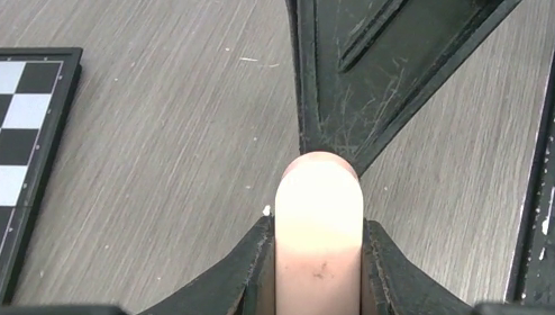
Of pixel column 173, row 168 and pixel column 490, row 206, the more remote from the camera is pixel column 173, row 168.
